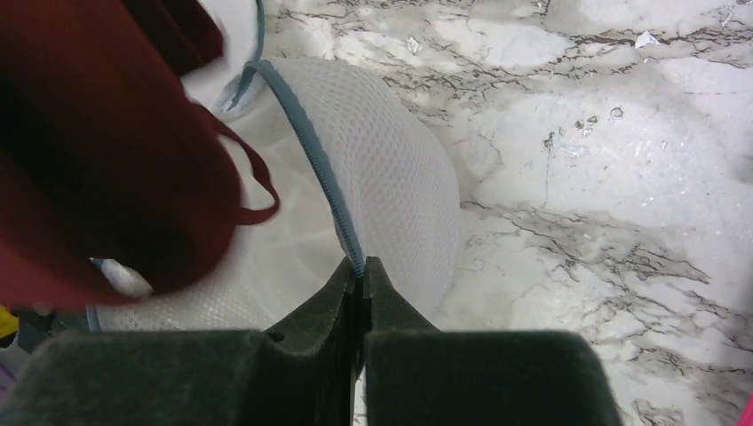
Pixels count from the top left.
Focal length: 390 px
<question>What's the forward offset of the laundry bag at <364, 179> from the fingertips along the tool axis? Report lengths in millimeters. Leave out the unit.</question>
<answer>23</answer>
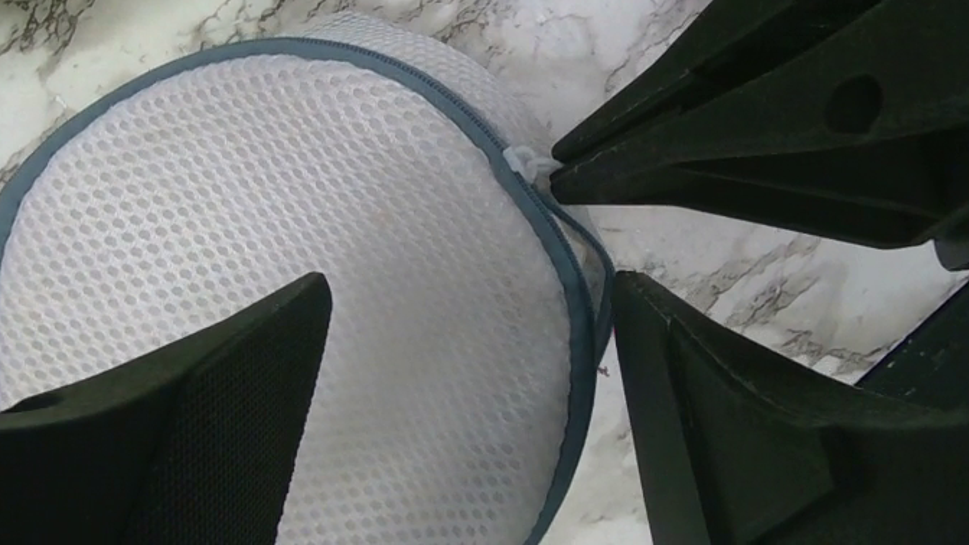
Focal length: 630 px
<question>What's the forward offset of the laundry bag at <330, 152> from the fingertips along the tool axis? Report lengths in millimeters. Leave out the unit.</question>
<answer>27</answer>
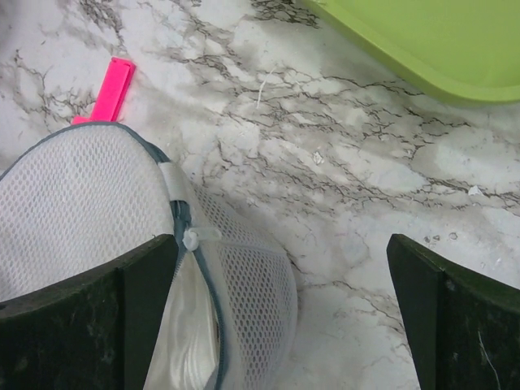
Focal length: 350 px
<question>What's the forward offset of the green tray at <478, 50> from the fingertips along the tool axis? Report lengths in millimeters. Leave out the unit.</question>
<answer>177</answer>
